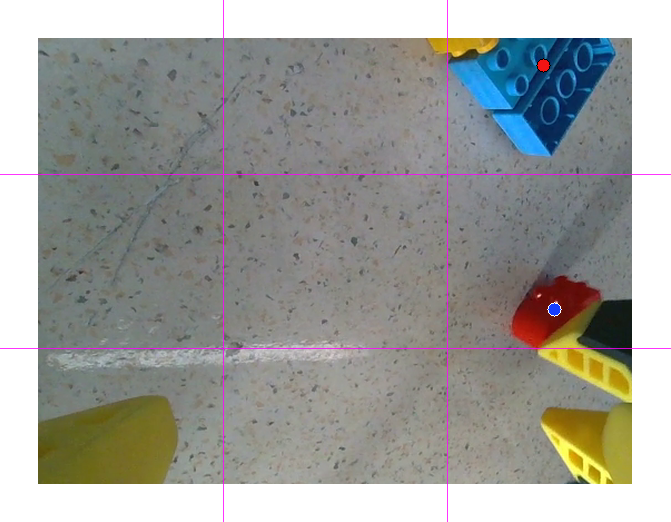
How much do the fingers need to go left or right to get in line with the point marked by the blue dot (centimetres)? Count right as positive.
+9.9

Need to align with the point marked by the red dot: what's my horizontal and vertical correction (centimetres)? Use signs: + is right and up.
(+7.1, +6.4)

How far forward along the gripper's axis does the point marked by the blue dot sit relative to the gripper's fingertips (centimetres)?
15.1

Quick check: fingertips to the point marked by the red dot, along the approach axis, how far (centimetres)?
15.4

